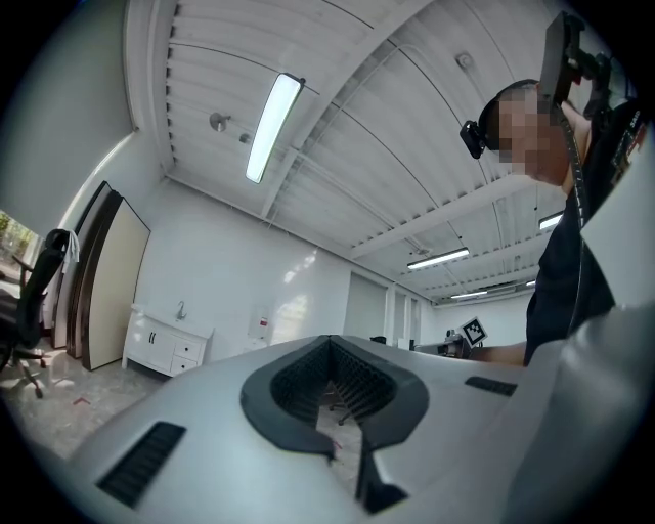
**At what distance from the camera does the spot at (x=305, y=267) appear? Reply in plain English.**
Roughly 9.6 ft.

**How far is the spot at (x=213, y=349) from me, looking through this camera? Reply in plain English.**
Its depth is about 5.7 ft.

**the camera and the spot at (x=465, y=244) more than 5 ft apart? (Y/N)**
Y.

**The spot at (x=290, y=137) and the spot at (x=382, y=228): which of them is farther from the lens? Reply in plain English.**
The more distant is the spot at (x=382, y=228).

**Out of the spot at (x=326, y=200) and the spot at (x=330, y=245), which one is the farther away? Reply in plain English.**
That's the spot at (x=330, y=245).

